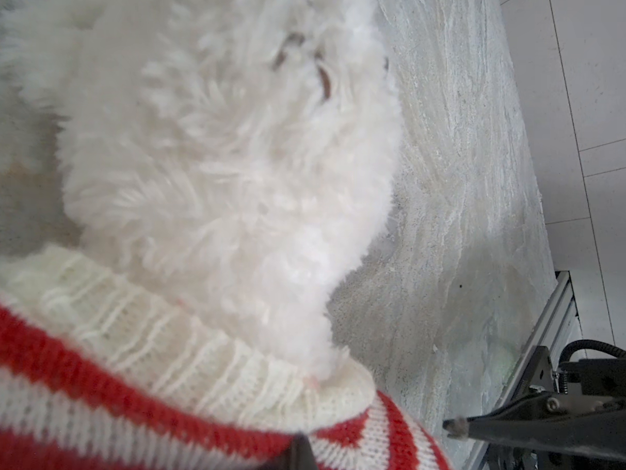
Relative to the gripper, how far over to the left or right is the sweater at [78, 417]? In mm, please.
41 millimetres to the left
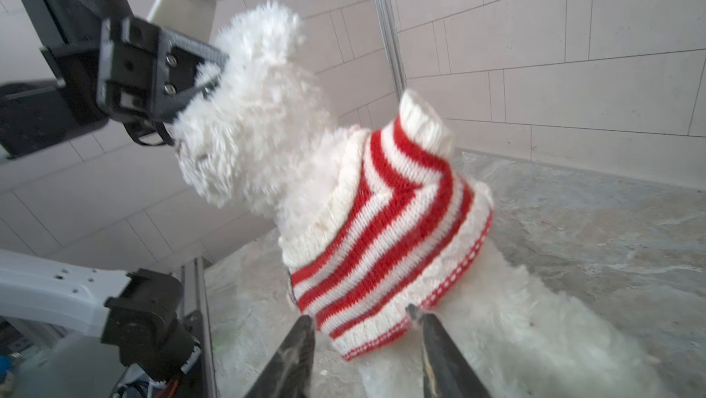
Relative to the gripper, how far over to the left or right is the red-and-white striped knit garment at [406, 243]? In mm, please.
23 millimetres to the right
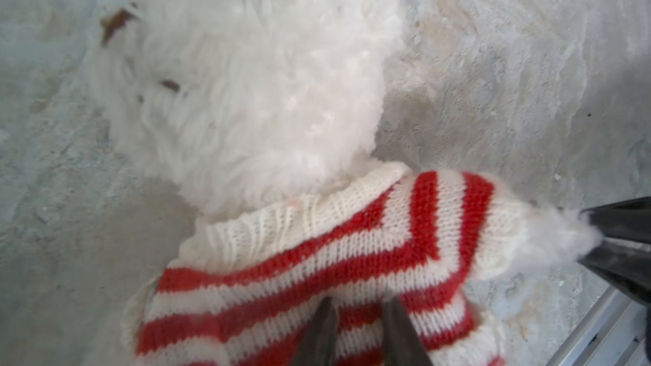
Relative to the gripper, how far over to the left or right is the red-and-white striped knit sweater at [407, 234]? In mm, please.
18 millimetres to the right
